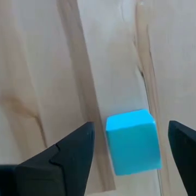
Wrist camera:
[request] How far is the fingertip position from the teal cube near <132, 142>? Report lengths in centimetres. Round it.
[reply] 1 cm
